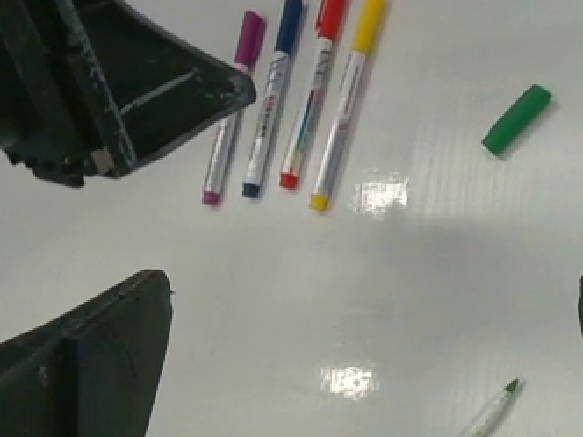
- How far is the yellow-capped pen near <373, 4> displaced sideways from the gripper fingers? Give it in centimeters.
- left 0.2 centimeters
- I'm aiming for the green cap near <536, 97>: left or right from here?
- right
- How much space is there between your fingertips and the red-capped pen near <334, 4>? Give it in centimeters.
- approximately 33.1 centimeters
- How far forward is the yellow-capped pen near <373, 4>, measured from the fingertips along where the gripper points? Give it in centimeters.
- approximately 28.7 centimeters
